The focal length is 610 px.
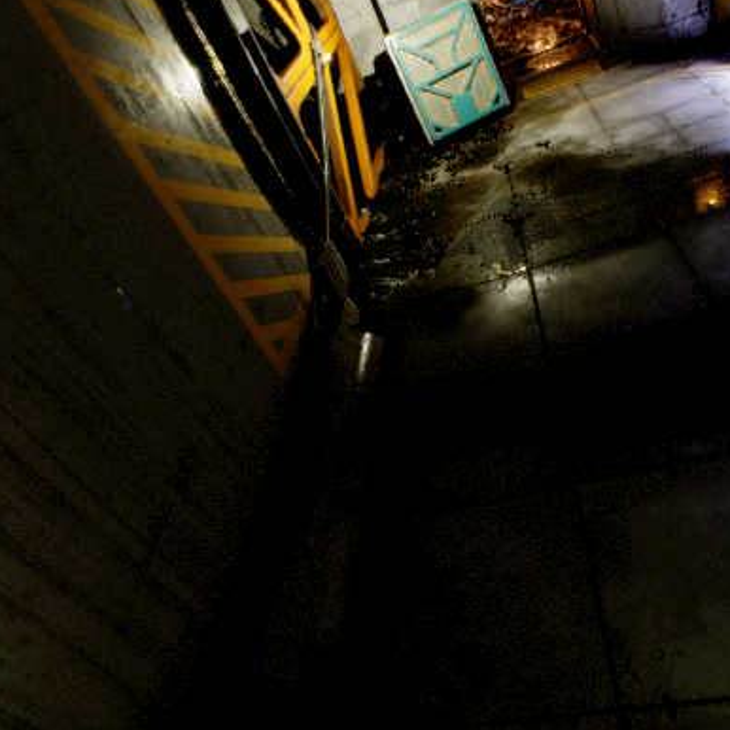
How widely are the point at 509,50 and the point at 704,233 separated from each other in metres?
8.99

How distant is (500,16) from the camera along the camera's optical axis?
15600 millimetres

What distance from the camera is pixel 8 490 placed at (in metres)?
2.85

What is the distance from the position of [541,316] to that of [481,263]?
1.47 meters

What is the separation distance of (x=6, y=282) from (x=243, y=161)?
3083 millimetres

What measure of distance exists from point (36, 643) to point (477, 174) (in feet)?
27.0

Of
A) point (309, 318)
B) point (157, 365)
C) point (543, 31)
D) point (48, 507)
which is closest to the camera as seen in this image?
point (48, 507)

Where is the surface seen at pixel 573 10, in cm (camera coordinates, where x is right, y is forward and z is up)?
(494, 1328, 843)

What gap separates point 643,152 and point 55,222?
278 inches

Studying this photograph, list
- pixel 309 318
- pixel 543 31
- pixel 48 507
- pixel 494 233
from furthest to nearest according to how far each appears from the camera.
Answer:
pixel 543 31
pixel 494 233
pixel 309 318
pixel 48 507

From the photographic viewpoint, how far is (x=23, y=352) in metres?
3.06

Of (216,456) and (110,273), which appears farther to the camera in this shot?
(216,456)

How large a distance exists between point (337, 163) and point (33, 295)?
6.17 metres

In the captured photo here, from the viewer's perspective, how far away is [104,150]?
3926 millimetres

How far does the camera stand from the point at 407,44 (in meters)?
9.88

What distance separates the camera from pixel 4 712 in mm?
2646

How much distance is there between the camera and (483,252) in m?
7.40

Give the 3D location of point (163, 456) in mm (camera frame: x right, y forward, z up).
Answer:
(-1198, 3794, -522)

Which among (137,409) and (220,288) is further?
(220,288)

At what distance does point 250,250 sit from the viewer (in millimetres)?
5387

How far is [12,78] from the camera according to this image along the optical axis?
11.0 ft

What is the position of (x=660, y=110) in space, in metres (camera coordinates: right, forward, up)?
(4.28, 8.17, 3.71)

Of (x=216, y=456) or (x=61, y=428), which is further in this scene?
(x=216, y=456)
